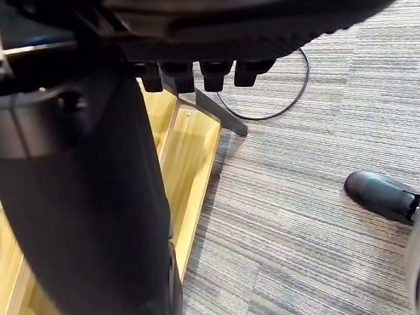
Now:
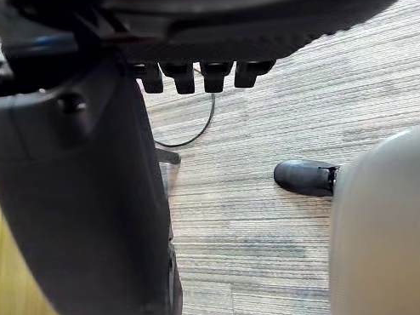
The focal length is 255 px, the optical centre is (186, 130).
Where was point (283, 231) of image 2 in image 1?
[333, 238]
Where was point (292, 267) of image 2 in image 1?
[329, 274]
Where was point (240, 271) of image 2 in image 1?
[273, 256]
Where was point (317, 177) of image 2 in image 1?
[397, 199]
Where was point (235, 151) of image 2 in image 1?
[310, 144]
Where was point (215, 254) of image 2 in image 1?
[253, 233]
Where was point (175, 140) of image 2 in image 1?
[249, 112]
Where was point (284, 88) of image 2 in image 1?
[393, 94]
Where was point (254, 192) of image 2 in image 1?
[316, 191]
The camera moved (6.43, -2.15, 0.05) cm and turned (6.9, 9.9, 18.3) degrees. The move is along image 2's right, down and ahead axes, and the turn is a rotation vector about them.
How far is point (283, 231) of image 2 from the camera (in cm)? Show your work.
In image 1: (333, 238)
Lens distortion: small
Corrected for the turn = (333, 238) rotated by (-6.9, -9.9, -18.3) degrees = (314, 220)
Parallax in x = 314 − 283 = 31 px
Pixels from centre = 314 − 186 = 128 px
Depth = (focal length × move right − pixels from centre × move ahead) / parallax = (255 × 6.43 − 128 × 0.05) / 31 = (1639.65 − 6.4) / 31 = 1633.25 / 31 = 52.7 cm
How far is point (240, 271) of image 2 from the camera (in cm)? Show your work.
In image 1: (273, 256)
Lens distortion: small
Corrected for the turn = (273, 256) rotated by (-6.9, -9.9, -18.3) degrees = (270, 260)
Parallax in x = 270 − 240 = 30 px
Pixels from centre = 270 − 186 = 84 px
Depth = (focal length × move right − pixels from centre × move ahead) / parallax = (255 × 6.43 − 84 × 0.05) / 30 = (1639.65 − 4.2) / 30 = 1635.45 / 30 = 54.5 cm
